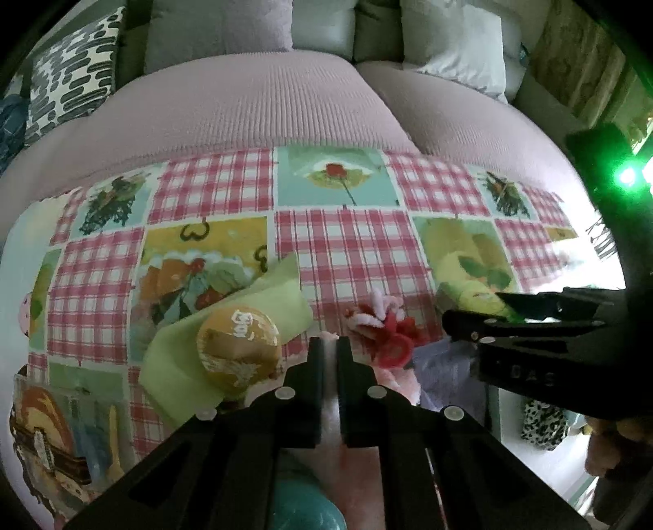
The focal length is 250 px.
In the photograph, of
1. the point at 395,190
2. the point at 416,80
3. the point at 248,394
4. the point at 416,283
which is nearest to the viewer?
the point at 248,394

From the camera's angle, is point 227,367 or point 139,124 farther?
point 139,124

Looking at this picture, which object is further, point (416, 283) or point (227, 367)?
point (416, 283)

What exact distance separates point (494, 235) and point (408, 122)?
0.28 m

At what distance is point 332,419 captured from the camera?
9.9 cm

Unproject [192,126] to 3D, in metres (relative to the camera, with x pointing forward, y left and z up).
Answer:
(0.265, 0.186, 0.216)

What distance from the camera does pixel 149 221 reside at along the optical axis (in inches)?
7.31

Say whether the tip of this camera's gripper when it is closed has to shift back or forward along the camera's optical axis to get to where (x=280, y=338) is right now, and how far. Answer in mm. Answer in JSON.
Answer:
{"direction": "forward", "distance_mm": 21}

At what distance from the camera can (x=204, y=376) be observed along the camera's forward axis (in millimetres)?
124

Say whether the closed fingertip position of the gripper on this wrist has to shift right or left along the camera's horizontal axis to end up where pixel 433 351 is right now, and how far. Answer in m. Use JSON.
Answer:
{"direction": "right", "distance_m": 0.073}

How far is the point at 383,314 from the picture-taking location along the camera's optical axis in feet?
0.51

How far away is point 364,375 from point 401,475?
0.05 metres

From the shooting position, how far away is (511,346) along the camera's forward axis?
7.8 cm

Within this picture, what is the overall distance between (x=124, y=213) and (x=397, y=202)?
27.5 cm

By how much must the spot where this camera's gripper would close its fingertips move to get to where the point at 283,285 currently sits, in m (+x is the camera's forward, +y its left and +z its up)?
(0.028, 0.026, 0.032)

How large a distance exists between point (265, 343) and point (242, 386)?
0.03m

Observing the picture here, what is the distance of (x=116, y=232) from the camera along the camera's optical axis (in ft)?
0.58

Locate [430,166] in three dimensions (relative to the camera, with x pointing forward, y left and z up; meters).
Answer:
(0.261, -0.127, 0.138)

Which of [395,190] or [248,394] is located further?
[395,190]

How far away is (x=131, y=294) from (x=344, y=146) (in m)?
0.26

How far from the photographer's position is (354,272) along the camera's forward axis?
0.19 metres

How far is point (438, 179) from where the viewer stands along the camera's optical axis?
0.25 m

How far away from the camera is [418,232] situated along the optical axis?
21.7cm

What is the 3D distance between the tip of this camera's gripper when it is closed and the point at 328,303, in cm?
5.1

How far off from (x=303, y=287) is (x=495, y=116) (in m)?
0.66

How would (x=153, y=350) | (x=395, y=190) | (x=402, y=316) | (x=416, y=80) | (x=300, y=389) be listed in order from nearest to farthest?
(x=300, y=389) → (x=153, y=350) → (x=402, y=316) → (x=395, y=190) → (x=416, y=80)

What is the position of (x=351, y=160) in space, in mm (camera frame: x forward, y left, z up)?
(243, -28, 127)
